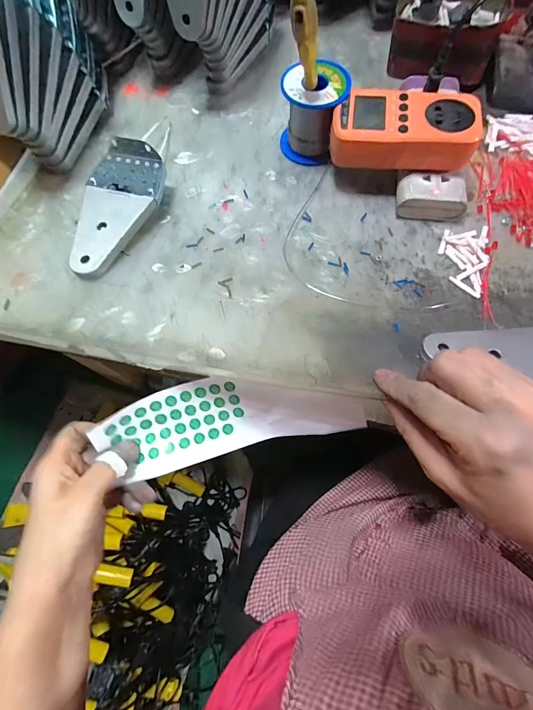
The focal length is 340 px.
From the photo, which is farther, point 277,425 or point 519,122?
point 519,122

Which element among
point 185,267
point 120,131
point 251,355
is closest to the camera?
point 251,355

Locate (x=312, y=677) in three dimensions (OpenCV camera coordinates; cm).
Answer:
(2.8, 19.7, 20.6)

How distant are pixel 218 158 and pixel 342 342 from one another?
0.26 metres

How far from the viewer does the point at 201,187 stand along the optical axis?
0.36 meters

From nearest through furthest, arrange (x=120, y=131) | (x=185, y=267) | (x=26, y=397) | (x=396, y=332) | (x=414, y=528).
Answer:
1. (x=396, y=332)
2. (x=185, y=267)
3. (x=414, y=528)
4. (x=120, y=131)
5. (x=26, y=397)

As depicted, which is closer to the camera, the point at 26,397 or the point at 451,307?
the point at 451,307

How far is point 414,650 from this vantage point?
21.7cm

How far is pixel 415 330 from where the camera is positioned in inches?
10.88

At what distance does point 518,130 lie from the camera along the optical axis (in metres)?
0.37

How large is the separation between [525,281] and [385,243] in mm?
132

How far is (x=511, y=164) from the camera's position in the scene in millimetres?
359

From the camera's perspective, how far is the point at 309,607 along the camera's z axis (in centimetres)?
27.4

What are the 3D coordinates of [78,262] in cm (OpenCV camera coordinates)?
(-16.4, -8.1, 29.5)

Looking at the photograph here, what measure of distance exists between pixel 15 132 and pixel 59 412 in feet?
3.01

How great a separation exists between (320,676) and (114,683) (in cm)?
69.6

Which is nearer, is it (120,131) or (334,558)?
(334,558)

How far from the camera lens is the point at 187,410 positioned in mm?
290

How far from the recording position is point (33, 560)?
21.4 centimetres

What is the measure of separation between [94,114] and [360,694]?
55.6 centimetres

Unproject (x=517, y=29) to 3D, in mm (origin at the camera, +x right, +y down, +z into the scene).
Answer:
(303, -393, 406)

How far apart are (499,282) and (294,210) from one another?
0.679 ft

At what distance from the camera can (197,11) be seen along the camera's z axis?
0.31 meters
